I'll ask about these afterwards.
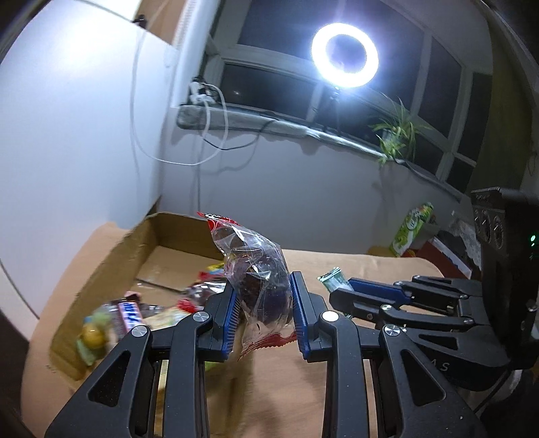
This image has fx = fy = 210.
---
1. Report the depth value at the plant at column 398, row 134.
Depth: 615 millimeters.
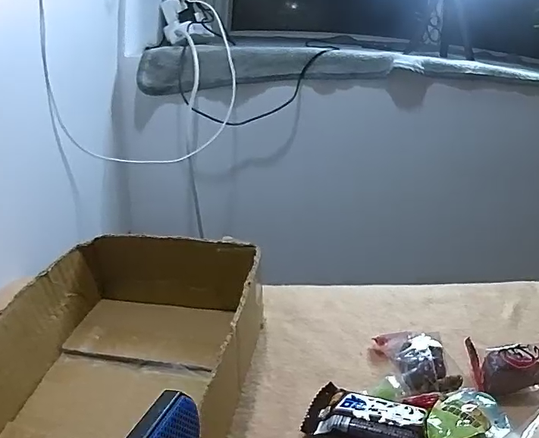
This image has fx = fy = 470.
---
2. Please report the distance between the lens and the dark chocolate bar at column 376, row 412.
The camera is 255 millimeters from the dark chocolate bar at column 376, row 412.
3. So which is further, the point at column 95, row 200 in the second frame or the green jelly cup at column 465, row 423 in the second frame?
The point at column 95, row 200 in the second frame is further.
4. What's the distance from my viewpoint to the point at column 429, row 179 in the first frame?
I'd estimate 764 millimeters.
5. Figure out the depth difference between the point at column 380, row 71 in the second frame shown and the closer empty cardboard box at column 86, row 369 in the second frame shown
Looks like 399 millimeters.
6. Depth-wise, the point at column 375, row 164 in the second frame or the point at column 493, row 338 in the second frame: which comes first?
the point at column 493, row 338 in the second frame
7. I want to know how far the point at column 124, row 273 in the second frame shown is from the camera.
396 millimeters from the camera.
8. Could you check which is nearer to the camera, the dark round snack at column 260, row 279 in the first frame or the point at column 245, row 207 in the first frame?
Should be the dark round snack at column 260, row 279 in the first frame.
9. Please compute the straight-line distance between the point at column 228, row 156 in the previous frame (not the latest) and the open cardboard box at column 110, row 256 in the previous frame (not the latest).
My estimate is 537 millimeters.
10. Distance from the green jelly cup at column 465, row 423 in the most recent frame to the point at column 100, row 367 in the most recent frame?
Looks like 256 millimeters.
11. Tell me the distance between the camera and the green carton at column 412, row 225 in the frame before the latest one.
The depth is 826 millimeters.
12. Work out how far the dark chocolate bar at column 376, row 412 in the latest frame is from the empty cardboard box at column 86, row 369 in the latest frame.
212 millimeters or so.
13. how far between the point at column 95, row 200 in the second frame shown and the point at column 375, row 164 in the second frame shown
I get 466 millimeters.
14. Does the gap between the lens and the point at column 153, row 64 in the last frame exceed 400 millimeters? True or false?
true
